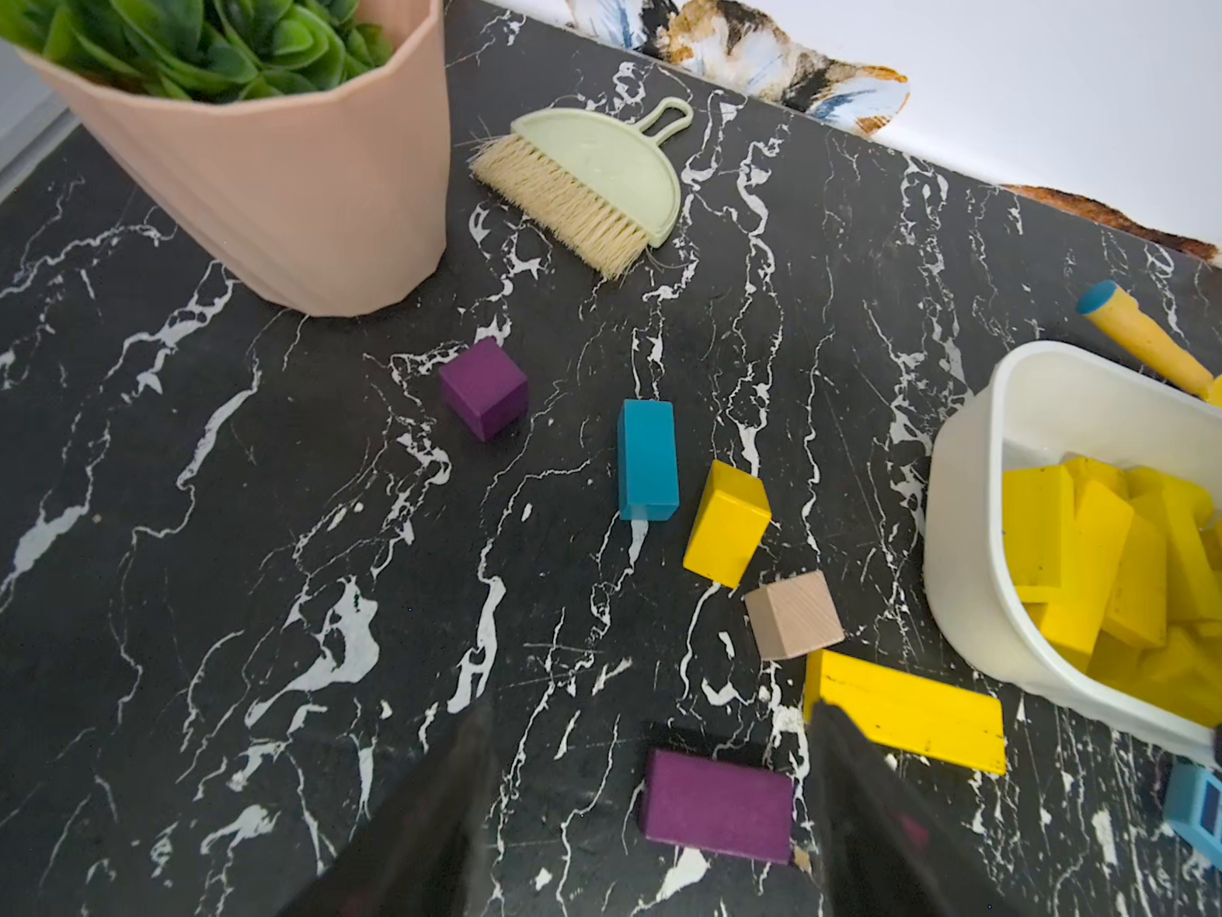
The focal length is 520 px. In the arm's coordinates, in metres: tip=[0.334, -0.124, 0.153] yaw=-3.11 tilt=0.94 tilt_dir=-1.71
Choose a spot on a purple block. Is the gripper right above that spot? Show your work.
Purple block: at (714, 805)
Where the gripper would land: (578, 718)
Gap right in the picture ~ 0.053 m
Gap up in the picture ~ -0.029 m
Picture right, in the arm's axes = (cos(yaw), sin(yaw)) = (cos(-3.11), sin(-3.11)) = (-1.000, -0.032)
Picture up, in the arm's axes = (-sin(yaw), cos(yaw)) = (0.032, -1.000)
Move = gap right * picture right + gap up * picture up = 0.053 * (-1.000, -0.032) + (-0.029) * (0.032, -1.000) = (-0.054, 0.027) m
Target = tip + move = (0.334, -0.124) + (-0.054, 0.027) = (0.280, -0.097) m
Length of the move = sqrt((-0.054)**2 + 0.027**2) = 0.060 m
Lined up (within 0.02 m)? 0.060 >= 0.02, so no
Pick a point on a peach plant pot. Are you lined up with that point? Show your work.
Peach plant pot: at (304, 183)
Where the gripper would land: (578, 718)
Gap right in the picture ~ -0.116 m
Gap up in the picture ~ 0.161 m
Picture right, in the arm's axes = (cos(yaw), sin(yaw)) = (cos(-3.11), sin(-3.11)) = (-1.000, -0.032)
Picture up, in the arm's axes = (-sin(yaw), cos(yaw)) = (0.032, -1.000)
Move = gap right * picture right + gap up * picture up = -0.116 * (-1.000, -0.032) + 0.161 * (0.032, -1.000) = (0.121, -0.157) m
Target = tip + move = (0.334, -0.124) + (0.121, -0.157) = (0.455, -0.281) m
Length of the move = sqrt(0.121**2 + (-0.157)**2) = 0.198 m
Lined up (within 0.02 m)? 0.198 >= 0.02, so no
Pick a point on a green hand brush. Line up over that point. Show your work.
Green hand brush: at (579, 167)
Where the gripper would land: (578, 718)
Gap right in the picture ~ -0.019 m
Gap up in the picture ~ 0.293 m
Picture right, in the arm's axes = (cos(yaw), sin(yaw)) = (cos(-3.11), sin(-3.11)) = (-1.000, -0.032)
Picture up, in the arm's axes = (-sin(yaw), cos(yaw)) = (0.032, -1.000)
Move = gap right * picture right + gap up * picture up = -0.019 * (-1.000, -0.032) + 0.293 * (0.032, -1.000) = (0.028, -0.292) m
Target = tip + move = (0.334, -0.124) + (0.028, -0.292) = (0.362, -0.416) m
Length of the move = sqrt(0.028**2 + (-0.292)**2) = 0.293 m
Lined up before moving (within 0.02 m)? 0.293 >= 0.02, so no
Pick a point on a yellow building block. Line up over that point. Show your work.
Yellow building block: at (927, 717)
Where the gripper would land: (578, 718)
Gap right in the picture ~ 0.153 m
Gap up in the picture ~ -0.001 m
Picture right, in the arm's axes = (cos(yaw), sin(yaw)) = (cos(-3.11), sin(-3.11)) = (-1.000, -0.032)
Picture up, in the arm's axes = (-sin(yaw), cos(yaw)) = (0.032, -1.000)
Move = gap right * picture right + gap up * picture up = 0.153 * (-1.000, -0.032) + (-0.001) * (0.032, -1.000) = (-0.153, -0.004) m
Target = tip + move = (0.334, -0.124) + (-0.153, -0.004) = (0.181, -0.128) m
Length of the move = sqrt((-0.153)**2 + (-0.004)**2) = 0.153 m
Lined up before moving (within 0.02 m)? 0.153 >= 0.02, so no
